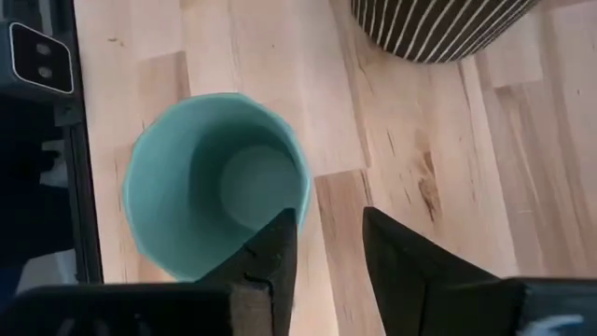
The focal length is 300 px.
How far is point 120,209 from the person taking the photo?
0.246m

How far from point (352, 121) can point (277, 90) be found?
64 mm

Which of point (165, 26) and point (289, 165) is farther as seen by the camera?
point (165, 26)

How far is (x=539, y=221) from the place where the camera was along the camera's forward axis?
0.213 metres

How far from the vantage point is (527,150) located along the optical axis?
0.216 m

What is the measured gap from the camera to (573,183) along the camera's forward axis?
0.695 ft

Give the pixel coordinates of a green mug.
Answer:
(216,182)

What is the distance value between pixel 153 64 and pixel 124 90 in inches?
1.28

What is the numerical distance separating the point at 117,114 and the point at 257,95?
0.122 meters

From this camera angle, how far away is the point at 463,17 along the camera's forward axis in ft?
0.528

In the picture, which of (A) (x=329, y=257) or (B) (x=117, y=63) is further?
(B) (x=117, y=63)

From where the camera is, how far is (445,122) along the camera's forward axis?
8.81 inches

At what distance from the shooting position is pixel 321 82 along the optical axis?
23.6cm

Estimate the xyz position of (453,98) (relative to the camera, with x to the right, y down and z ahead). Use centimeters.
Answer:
(11.1, -5.2, 22.4)

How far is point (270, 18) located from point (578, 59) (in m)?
0.230

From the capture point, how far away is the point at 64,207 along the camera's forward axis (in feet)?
0.836

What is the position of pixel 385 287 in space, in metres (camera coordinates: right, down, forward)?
(0.022, 0.033, 0.083)
